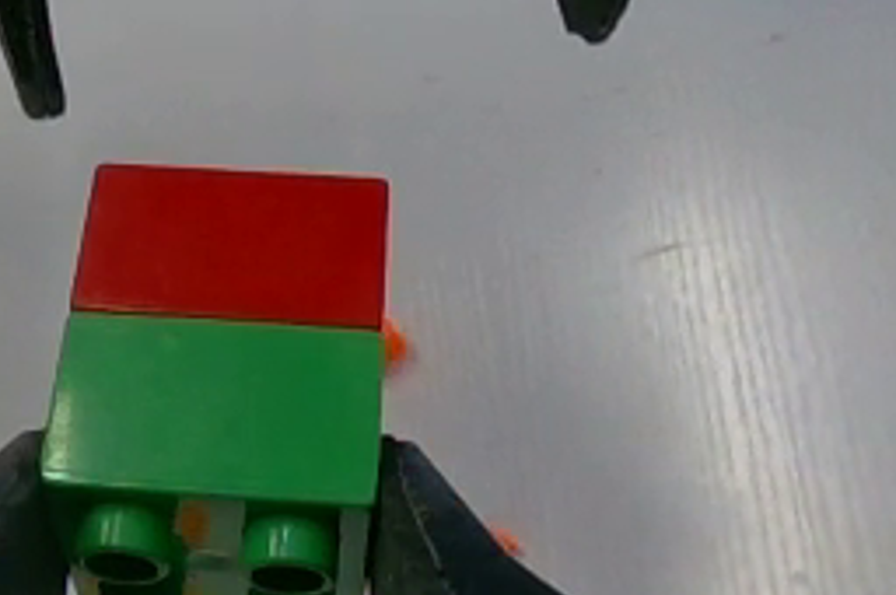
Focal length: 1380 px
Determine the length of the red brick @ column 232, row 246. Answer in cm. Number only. 3.1
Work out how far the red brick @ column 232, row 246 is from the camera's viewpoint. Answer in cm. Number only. 14.0
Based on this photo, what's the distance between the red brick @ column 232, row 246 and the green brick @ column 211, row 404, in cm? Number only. 1.8
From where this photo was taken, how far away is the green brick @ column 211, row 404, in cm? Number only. 13.0
